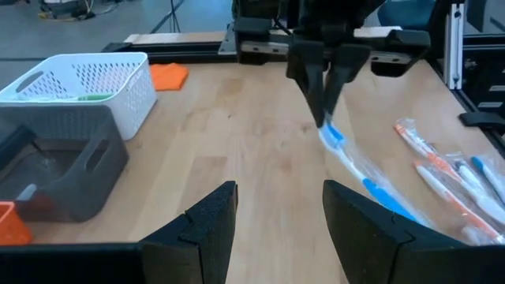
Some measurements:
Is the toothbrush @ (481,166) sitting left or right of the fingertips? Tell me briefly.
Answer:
Right, no doubt.
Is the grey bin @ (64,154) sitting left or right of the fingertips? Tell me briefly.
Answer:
Left, no doubt.
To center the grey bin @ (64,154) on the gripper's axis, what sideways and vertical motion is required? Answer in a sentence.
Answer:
In the end effector's frame, pointing the fingers straight at the grey bin @ (64,154) calls for a shift of 31.4 cm left and 9.6 cm down.
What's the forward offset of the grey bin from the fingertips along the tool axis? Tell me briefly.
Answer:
27.5 cm or so.
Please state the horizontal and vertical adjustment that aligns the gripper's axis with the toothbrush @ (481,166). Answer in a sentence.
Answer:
It's 27.5 cm right and 8.0 cm down in the gripper's frame.
